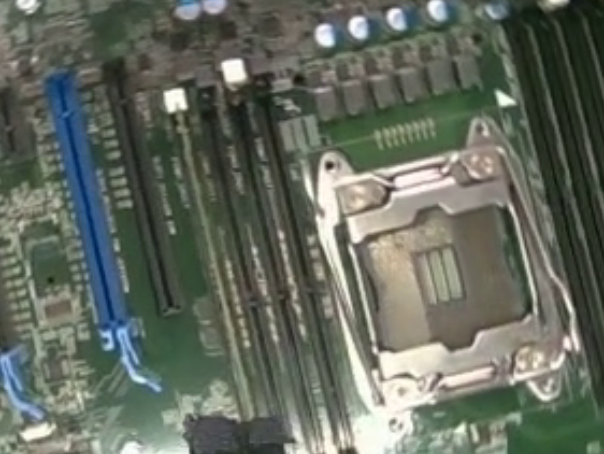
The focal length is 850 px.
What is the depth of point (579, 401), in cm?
29.8
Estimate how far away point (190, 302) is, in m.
0.300
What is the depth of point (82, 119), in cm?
30.1
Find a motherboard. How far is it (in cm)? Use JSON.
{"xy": [299, 155], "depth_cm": 30.3}
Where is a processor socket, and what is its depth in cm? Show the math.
Position in the image: (452, 300)
Endpoints: (419, 160), (471, 391)
Apparent size = sqrt((471 - 419)**2 + (391 - 160)**2) = 237 px
Physical size ~ 8.3 cm
Distance from the camera = focal length * physical size / apparent size = 850 * 8.3 / 237 = 29.8 cm
